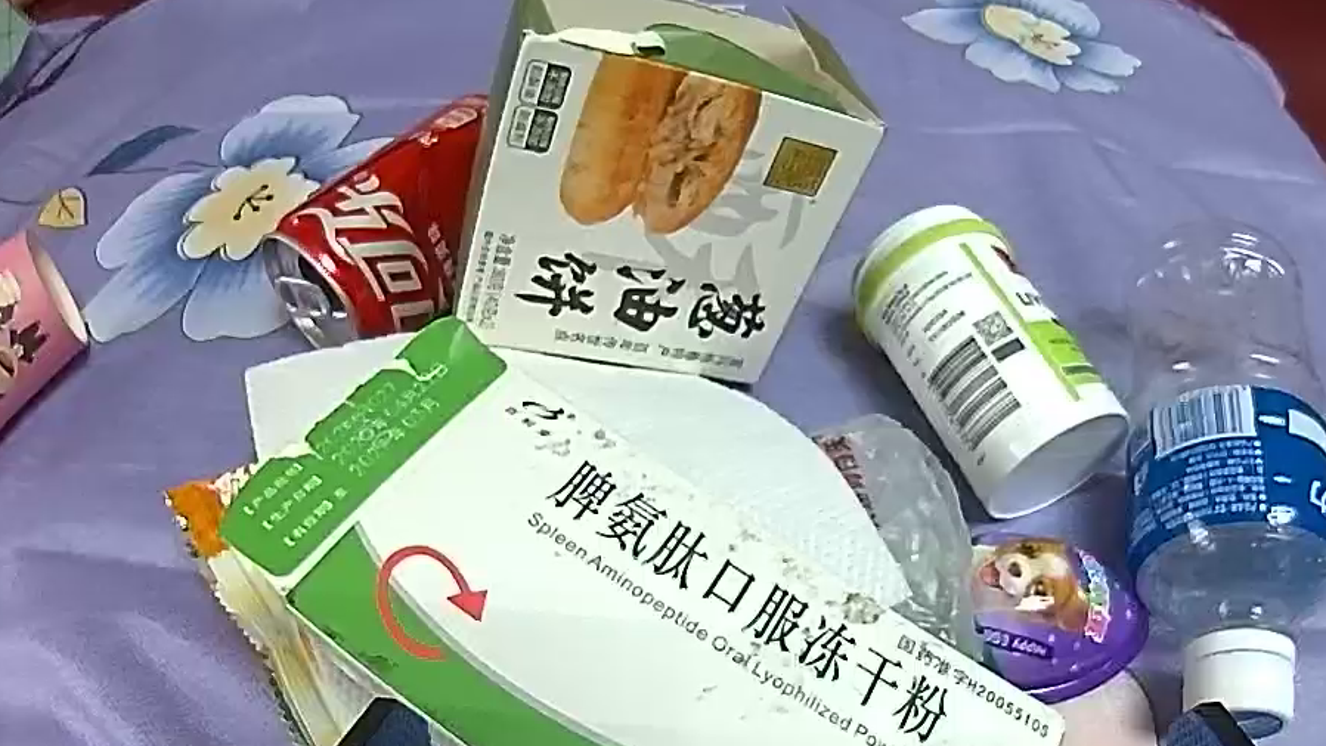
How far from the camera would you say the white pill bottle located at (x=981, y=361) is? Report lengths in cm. Around 25 cm.
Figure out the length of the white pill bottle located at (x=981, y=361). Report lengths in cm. It comes to about 10 cm.
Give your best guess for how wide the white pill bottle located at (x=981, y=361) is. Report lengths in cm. roughly 5 cm
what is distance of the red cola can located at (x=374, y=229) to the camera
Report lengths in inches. 10 in or so.
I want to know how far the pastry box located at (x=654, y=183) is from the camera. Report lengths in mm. It's roughly 223 mm from the lens.
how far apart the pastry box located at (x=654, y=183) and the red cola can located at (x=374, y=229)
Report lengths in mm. approx 98 mm
